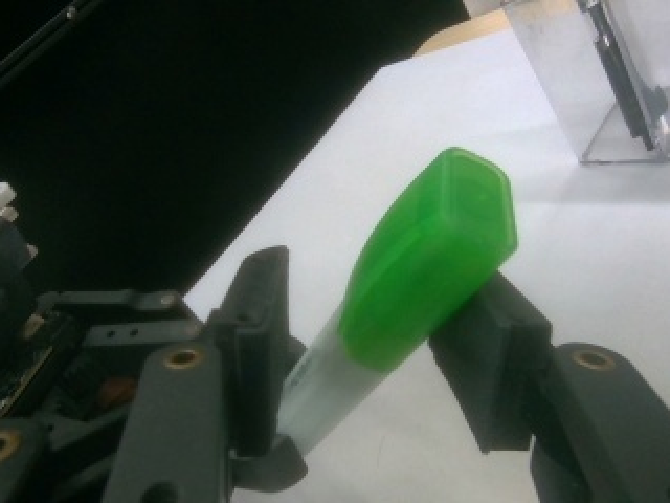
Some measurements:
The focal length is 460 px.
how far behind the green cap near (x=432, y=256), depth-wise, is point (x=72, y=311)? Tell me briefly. Depth difference is 10.2 cm.
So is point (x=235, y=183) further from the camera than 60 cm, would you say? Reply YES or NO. YES
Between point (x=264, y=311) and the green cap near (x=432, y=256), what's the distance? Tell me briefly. Around 2.9 cm, point to point.
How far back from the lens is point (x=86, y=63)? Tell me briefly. Estimated at 104.0 cm.
